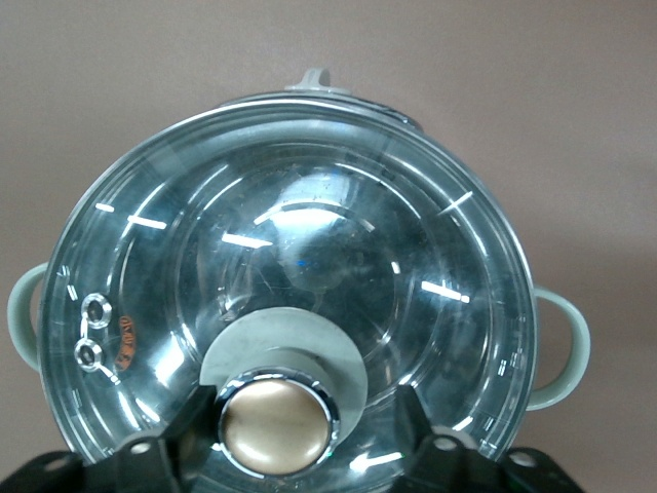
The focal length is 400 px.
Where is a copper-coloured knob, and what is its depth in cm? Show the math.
Pixel: (275, 425)
Edge pixels: (221, 419), (331, 433)
Span in pixels = √((331 - 221)² + (433 - 419)²) = 111 px
Physical span ≈ 3.9 cm
Distance from the camera = focal length · physical span / span in pixels = 400 · 3.9 / 111 = 14.1 cm
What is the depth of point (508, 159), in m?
0.31
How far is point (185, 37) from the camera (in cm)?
29.5
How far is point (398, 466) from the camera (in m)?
0.20
